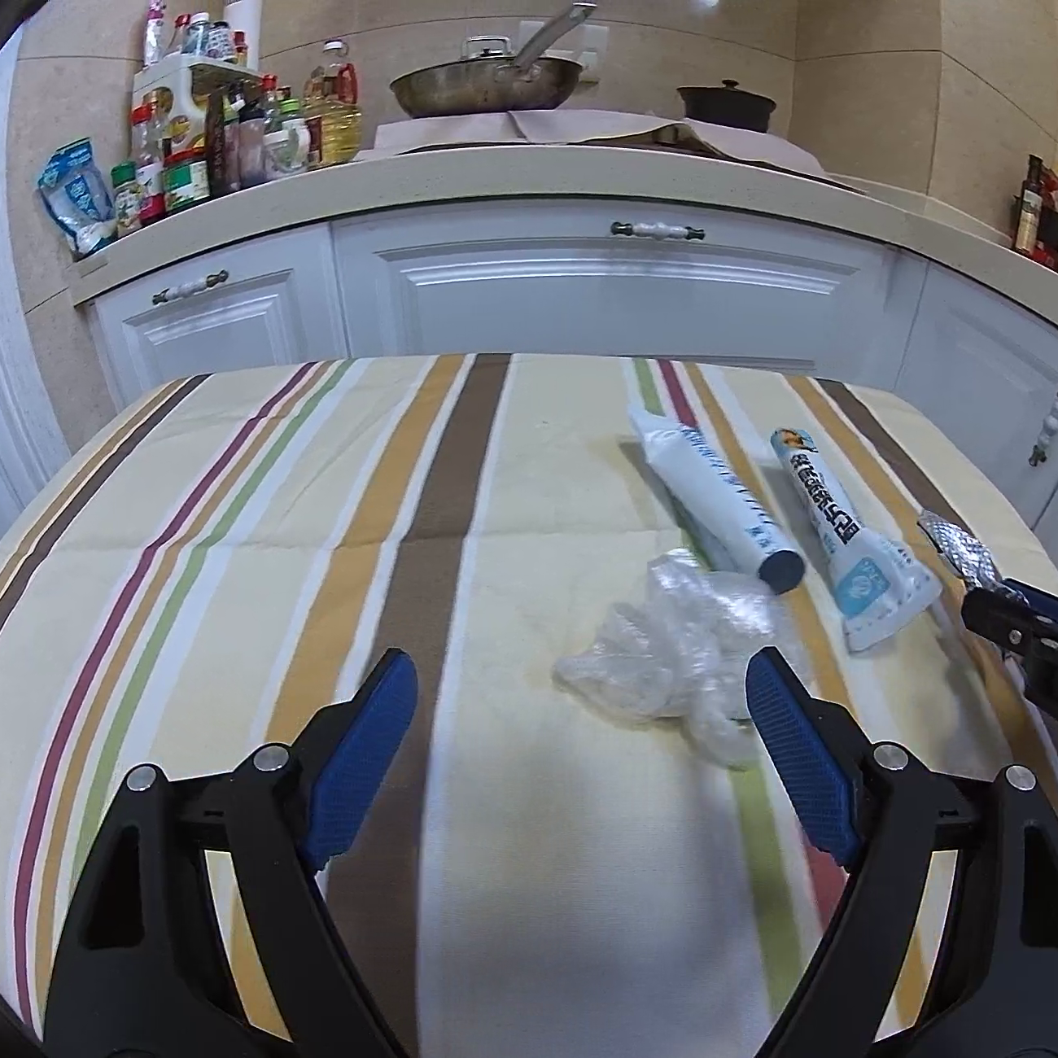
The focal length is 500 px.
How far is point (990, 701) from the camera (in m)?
0.153
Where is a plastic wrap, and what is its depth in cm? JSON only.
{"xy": [670, 655], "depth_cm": 14.8}
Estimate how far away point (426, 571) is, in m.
0.204
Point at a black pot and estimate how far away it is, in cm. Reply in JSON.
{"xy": [724, 104], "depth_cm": 61.2}
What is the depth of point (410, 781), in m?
0.136
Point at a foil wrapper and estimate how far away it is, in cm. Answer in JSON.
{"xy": [959, 548], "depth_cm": 17.7}
